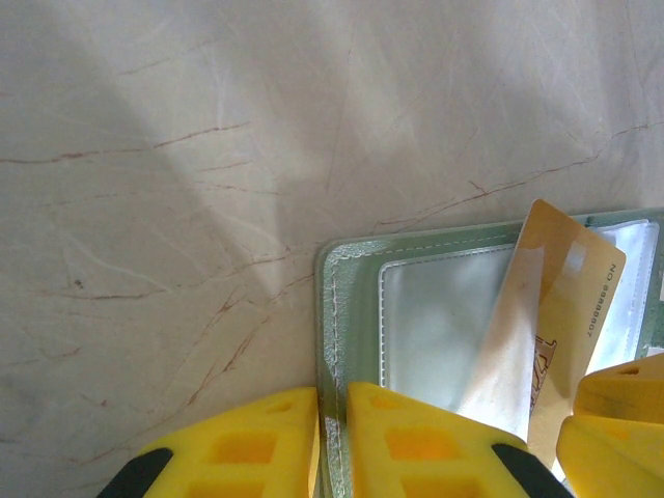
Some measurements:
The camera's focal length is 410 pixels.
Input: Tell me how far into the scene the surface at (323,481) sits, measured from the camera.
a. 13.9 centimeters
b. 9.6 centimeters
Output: b. 9.6 centimeters
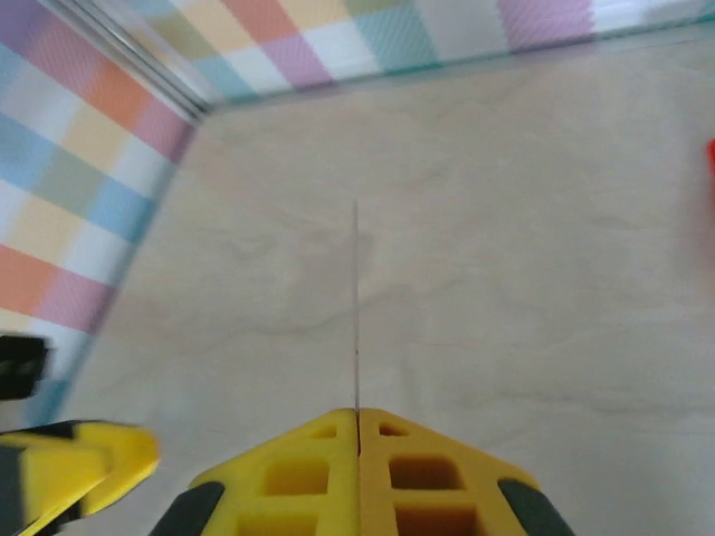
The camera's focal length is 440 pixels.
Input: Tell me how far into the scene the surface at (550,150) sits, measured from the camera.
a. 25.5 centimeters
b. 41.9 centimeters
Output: b. 41.9 centimeters
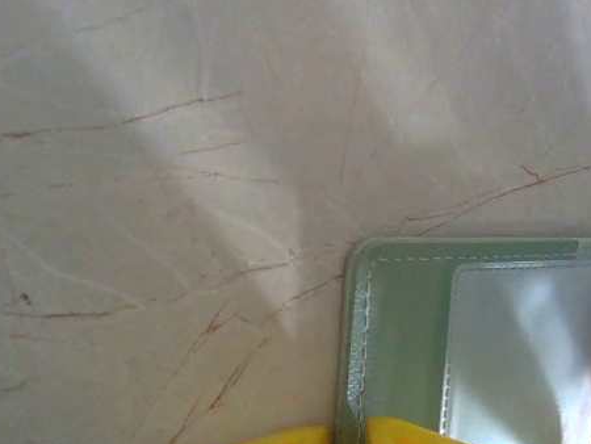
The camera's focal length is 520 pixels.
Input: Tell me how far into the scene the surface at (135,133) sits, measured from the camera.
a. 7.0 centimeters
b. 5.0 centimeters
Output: a. 7.0 centimeters
